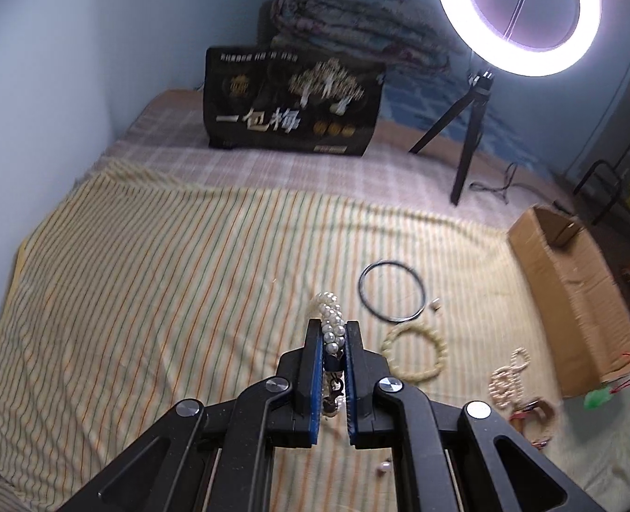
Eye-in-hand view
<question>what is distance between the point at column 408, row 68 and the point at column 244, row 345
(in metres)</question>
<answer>1.116m</answer>
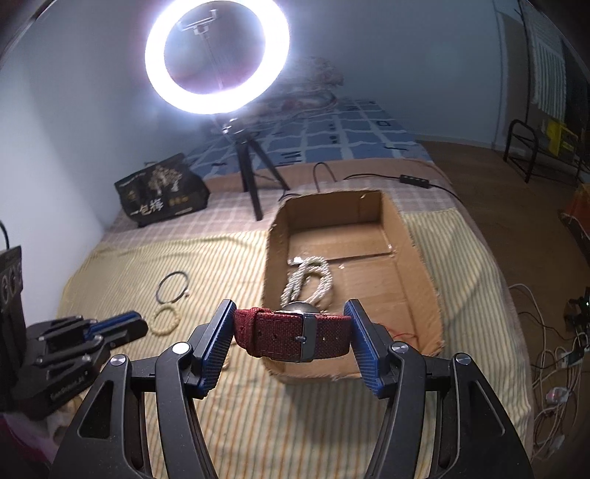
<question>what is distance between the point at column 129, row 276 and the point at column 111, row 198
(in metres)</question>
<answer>0.396m</answer>
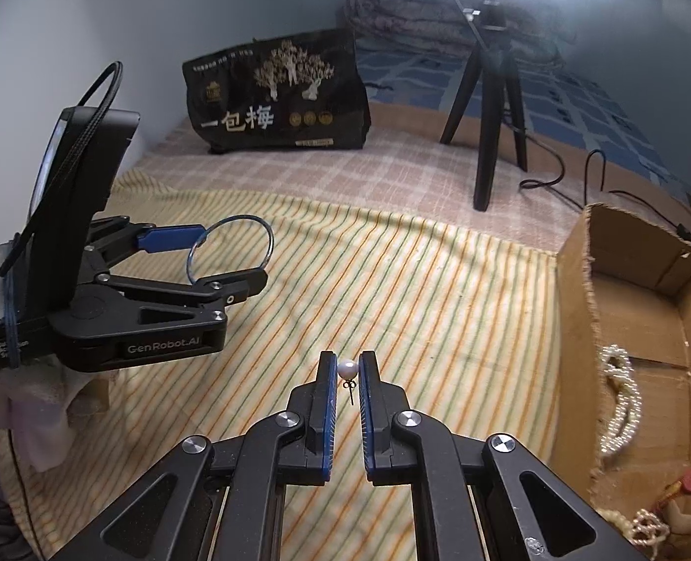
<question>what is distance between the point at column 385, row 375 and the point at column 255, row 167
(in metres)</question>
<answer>0.282m</answer>
